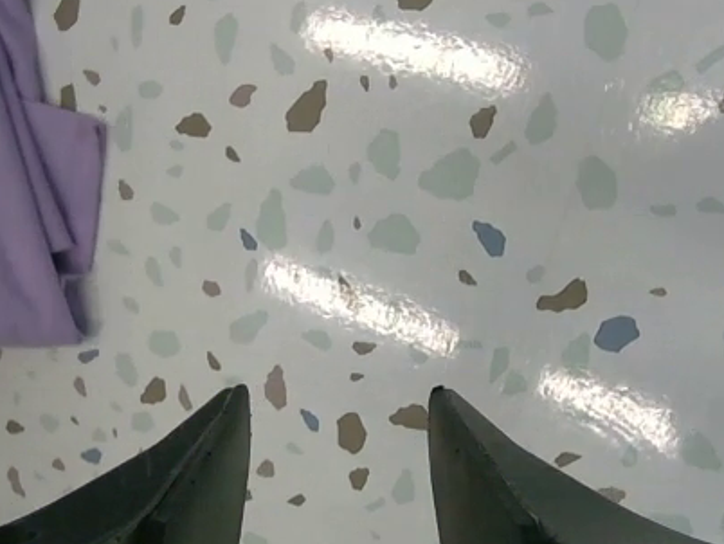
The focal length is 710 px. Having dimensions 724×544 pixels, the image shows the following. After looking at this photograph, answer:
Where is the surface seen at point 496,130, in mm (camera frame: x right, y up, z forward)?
(48, 51, 262)

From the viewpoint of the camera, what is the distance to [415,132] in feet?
0.902

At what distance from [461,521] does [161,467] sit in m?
0.045

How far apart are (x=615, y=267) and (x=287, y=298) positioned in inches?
5.36

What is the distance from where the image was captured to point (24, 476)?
0.409 meters

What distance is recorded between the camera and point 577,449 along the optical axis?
26.6 cm

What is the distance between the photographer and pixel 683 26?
232mm

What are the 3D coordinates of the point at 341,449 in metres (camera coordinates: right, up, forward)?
(-0.009, -0.079, 0.311)

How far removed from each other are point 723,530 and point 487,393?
0.313 ft

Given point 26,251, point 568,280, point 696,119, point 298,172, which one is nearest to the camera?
point 696,119

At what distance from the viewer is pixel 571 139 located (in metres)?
0.251

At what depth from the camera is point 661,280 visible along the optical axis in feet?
0.804

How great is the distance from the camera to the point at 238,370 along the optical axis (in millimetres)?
329

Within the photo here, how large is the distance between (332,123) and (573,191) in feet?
0.324

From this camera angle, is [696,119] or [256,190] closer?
[696,119]

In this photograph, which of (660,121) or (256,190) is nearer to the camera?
(660,121)

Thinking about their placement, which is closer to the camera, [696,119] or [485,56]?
[696,119]

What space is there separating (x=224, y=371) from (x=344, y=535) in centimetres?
9.4

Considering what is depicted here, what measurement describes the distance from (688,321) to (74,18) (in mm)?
299

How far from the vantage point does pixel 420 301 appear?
0.934 ft

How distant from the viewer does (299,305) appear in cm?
30.9

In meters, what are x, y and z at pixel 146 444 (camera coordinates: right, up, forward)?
(-0.112, -0.090, 0.361)

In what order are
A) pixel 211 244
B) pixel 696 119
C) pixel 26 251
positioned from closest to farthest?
pixel 696 119 < pixel 211 244 < pixel 26 251
